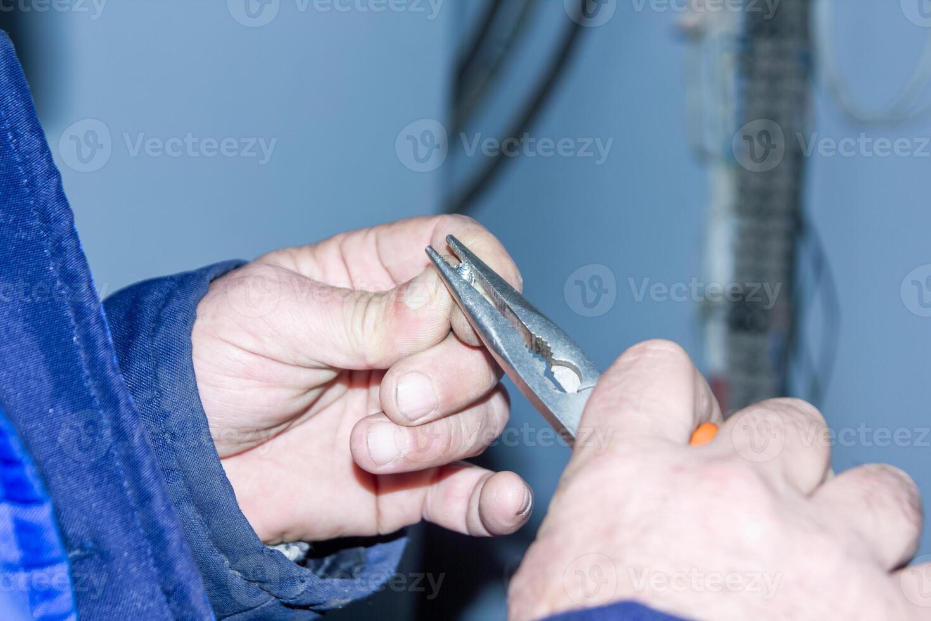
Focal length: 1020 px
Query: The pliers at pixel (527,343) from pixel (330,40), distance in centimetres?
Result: 21 cm
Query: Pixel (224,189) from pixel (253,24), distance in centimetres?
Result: 7 cm
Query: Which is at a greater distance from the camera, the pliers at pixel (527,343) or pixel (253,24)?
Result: Pixel (253,24)
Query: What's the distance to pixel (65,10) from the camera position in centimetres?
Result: 39 cm
